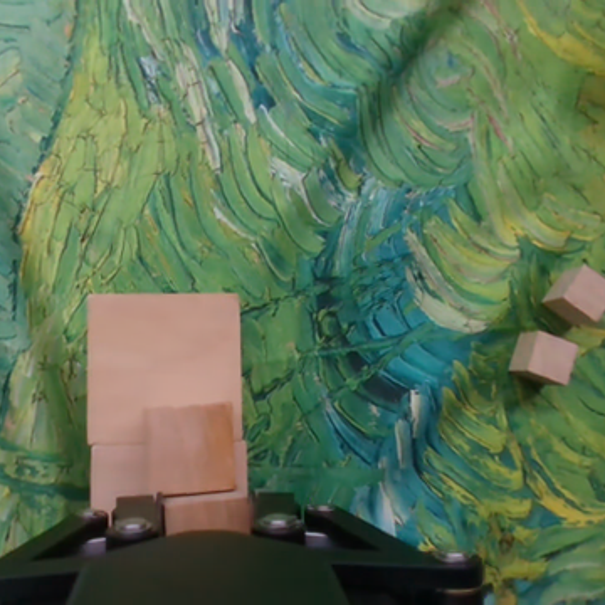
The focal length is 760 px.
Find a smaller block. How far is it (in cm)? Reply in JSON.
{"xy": [543, 358], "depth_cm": 35.4}
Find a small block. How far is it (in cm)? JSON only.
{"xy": [118, 461], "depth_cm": 29.3}
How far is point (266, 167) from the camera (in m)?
0.371
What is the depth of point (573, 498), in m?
0.364
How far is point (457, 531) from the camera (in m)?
0.357
